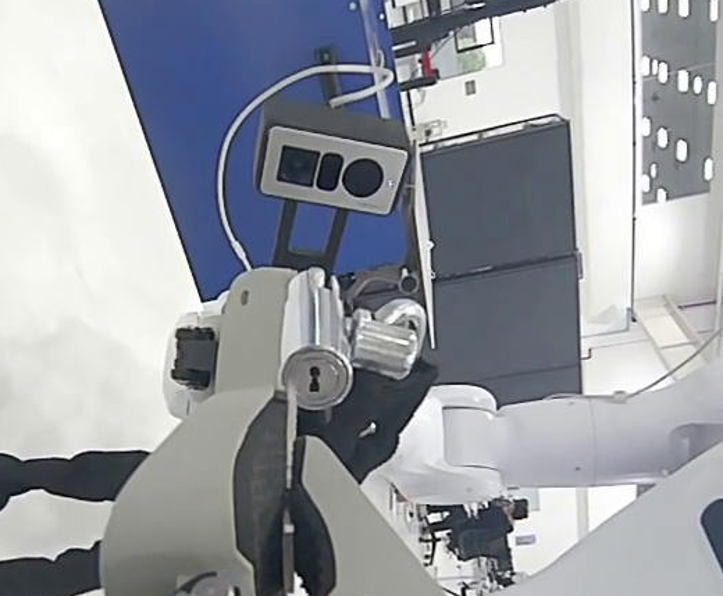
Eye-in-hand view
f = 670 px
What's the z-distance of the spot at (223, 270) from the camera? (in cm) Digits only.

92.9

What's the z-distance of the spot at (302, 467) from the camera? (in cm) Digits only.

12.1

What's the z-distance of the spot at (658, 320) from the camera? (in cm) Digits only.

684.2

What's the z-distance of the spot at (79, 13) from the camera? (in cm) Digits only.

59.2

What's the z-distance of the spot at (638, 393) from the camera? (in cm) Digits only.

63.6

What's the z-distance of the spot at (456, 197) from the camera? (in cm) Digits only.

400.4

